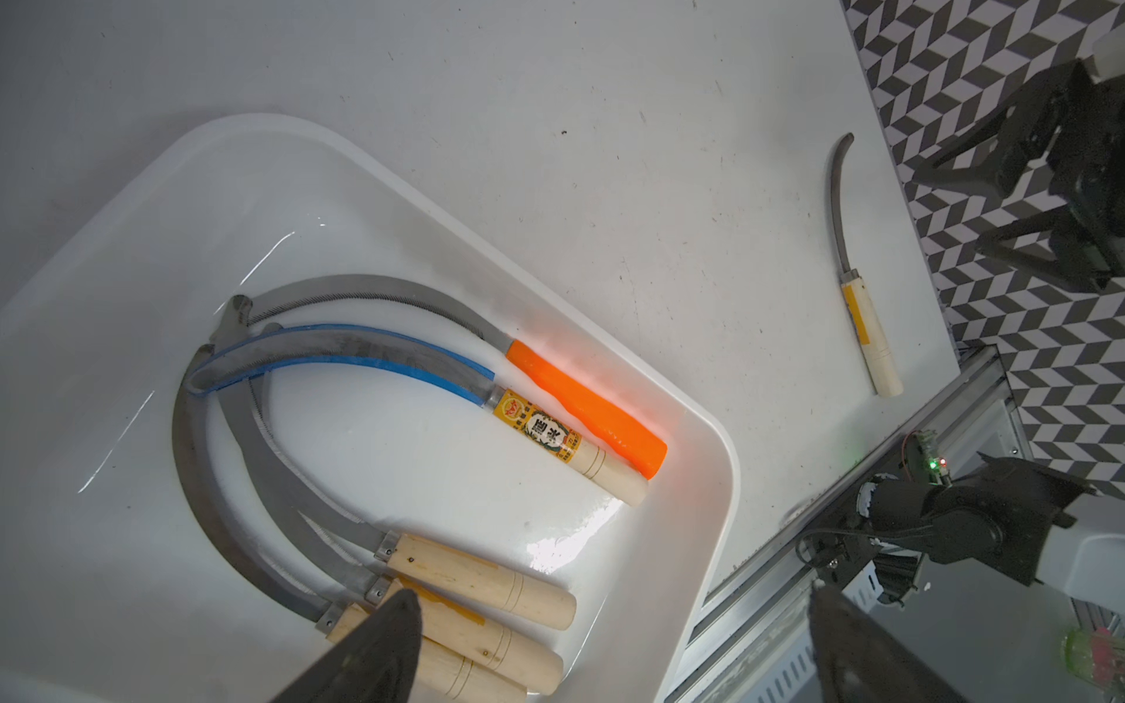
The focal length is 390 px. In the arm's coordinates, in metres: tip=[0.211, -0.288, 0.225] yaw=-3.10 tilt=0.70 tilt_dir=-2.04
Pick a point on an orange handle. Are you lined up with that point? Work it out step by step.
Orange handle: at (585, 405)
Spot straight below the gripper: (486, 485)
Gap right in the picture ≈ 0.067 m
Gap up in the picture ≈ 0.054 m
Picture right, in the arm's axes = (cos(yaw), sin(yaw)) = (cos(-3.10), sin(-3.10)) = (-0.999, -0.042)
Picture up, in the arm's axes = (-sin(yaw), cos(yaw)) = (0.042, -0.999)
Move = gap right × picture right + gap up × picture up = 0.067 × (-0.999, -0.042) + 0.054 × (0.042, -0.999) = (-0.065, -0.057) m
New position = tip + move = (0.211, -0.288) + (-0.065, -0.057) = (0.146, -0.345) m
Length of the move = √((-0.065)² + (-0.057)²) = 0.086 m
Lined up (within 0.02 m)? 0.086 ≥ 0.02, so no
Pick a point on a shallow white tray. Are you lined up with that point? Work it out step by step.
Shallow white tray: at (682, 548)
Spot straight below the gripper: (486, 485)
Gap right in the picture ≈ 0.133 m
Gap up in the picture ≈ -0.043 m
Picture right, in the arm's axes = (cos(yaw), sin(yaw)) = (cos(-3.10), sin(-3.10)) = (-0.999, -0.042)
Picture up, in the arm's axes = (-sin(yaw), cos(yaw)) = (0.042, -0.999)
Move = gap right × picture right + gap up × picture up = 0.133 × (-0.999, -0.042) + (-0.043) × (0.042, -0.999) = (-0.135, 0.037) m
New position = tip + move = (0.211, -0.288) + (-0.135, 0.037) = (0.076, -0.251) m
Length of the move = √((-0.135)² + 0.037²) = 0.140 m
Lined up (within 0.02 m)? 0.140 ≥ 0.02, so no
